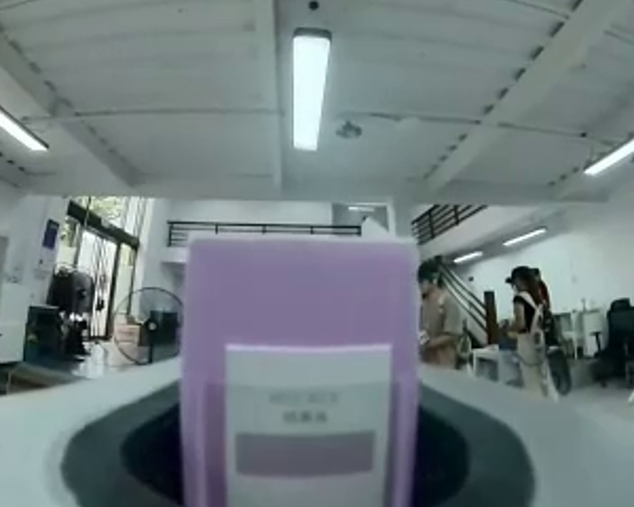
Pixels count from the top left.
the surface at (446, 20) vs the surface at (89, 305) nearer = surface at (446, 20)
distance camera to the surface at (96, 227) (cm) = 497
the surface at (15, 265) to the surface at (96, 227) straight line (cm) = 173
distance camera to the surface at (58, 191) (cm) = 352
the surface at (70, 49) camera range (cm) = 159
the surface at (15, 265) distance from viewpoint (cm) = 339
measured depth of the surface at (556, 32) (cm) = 152
